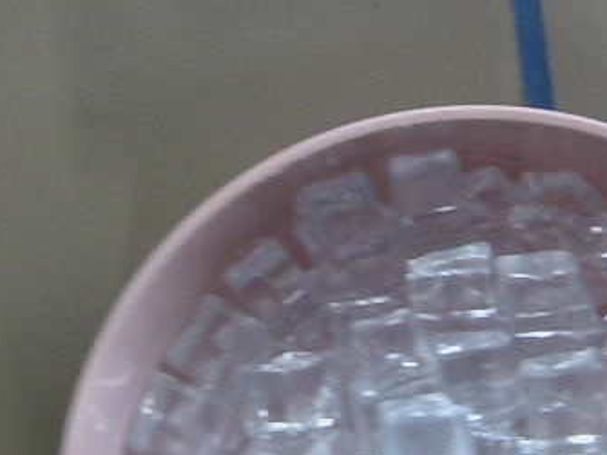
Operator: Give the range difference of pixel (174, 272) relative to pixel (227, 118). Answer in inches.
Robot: about -3.3 in
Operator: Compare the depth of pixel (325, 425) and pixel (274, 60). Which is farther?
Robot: pixel (274, 60)
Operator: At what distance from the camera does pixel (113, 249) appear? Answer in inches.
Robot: about 12.1 in
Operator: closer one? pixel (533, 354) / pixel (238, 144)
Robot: pixel (533, 354)
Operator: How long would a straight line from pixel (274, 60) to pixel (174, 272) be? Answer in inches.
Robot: about 4.3 in
